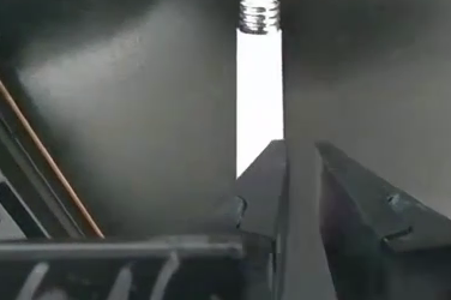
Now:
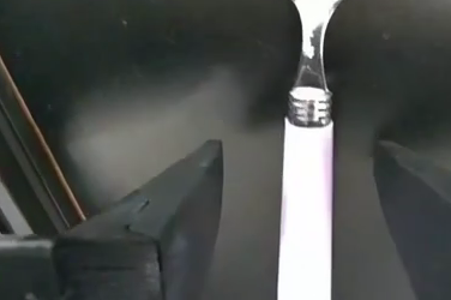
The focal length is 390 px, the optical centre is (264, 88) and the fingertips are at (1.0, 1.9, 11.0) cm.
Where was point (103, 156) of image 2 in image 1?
[59, 84]
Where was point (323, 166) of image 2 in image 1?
[273, 70]
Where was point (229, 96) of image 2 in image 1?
[184, 12]
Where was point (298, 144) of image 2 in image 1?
[249, 50]
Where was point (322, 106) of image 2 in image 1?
[271, 14]
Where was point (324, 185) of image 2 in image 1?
[276, 89]
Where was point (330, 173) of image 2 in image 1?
[281, 78]
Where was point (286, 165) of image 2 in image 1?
[238, 72]
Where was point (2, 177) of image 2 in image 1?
out of view
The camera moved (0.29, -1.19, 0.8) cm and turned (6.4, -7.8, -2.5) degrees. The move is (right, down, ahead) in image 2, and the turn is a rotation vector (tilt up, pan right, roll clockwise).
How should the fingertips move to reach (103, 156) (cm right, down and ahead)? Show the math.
Match in image 1: (59, 84)
Lens distortion: small
Without the rotation = (59, 84) rotated by (-6.4, 7.8, 2.5) degrees = (121, 119)
Parallax in y = 119 − 156 = -37 px
Pixels from centre = 119 − 88 = 31 px
Depth = (focal length × move down − pixels from centre × move ahead) ÷ parallax = (390 × (-1.19) − 31 × 0.8) ÷ (-37) = (-464.1 − 24.8) ÷ (-37) = -488.9 ÷ (-37) = 13.2 cm
Right of the camera = (x − centre x) × depth ÷ focal length = (103 − 264) × 13.2 ÷ 390 = -5.4 cm
Down from the camera = (y − centre y) × depth ÷ focal length = (156 − 88) × 13.2 ÷ 390 = 2.3 cm
From the fingertips = (right, down, depth) − fingertips = (-5.4, 2.3, 13.2) − (1.0, 1.9, 11.0) = (-6.4, 0.4, 2.2) cm
Between the fingers? no
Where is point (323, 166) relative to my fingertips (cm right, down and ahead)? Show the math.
Match in image 1: (273, 70)
Lens distortion: small
Without the rotation = (273, 70) rotated by (-6.4, 7.8, 2.5) degrees = (327, 115)
Parallax in y = 115 − 166 = -51 px
Pixels from centre = 115 − 88 = 27 px
Depth = (focal length × move down − pixels from centre × move ahead) ÷ parallax = (390 × (-1.19) − 27 × 0.8) ÷ (-51) = (-464.1 − 21.6) ÷ (-51) = -485.7 ÷ (-51) = 9.5 cm
Right of the camera = (x − centre x) × depth ÷ focal length = (323 − 264) × 9.5 ÷ 390 = 1.4 cm
Down from the camera = (y − centre y) × depth ÷ focal length = (166 − 88) × 9.5 ÷ 390 = 1.9 cm
From the fingertips = (right, down, depth) − fingertips = (1.4, 1.9, 9.5) − (1.0, 1.9, 11.0) = (0.4, 0.0, -1.5) cm
Between the fingers? yes
